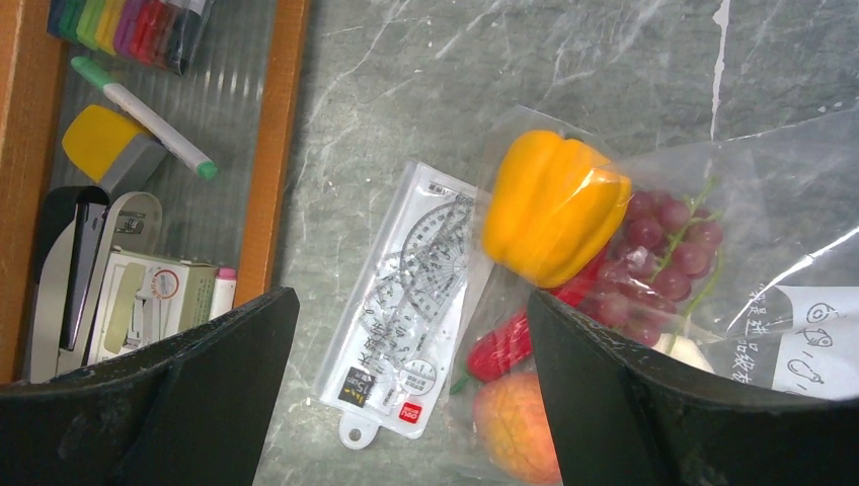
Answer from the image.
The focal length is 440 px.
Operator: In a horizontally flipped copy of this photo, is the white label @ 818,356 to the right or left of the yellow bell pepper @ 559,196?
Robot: left
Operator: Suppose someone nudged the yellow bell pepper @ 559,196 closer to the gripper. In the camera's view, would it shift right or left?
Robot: left
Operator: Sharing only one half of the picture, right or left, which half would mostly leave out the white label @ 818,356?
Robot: left
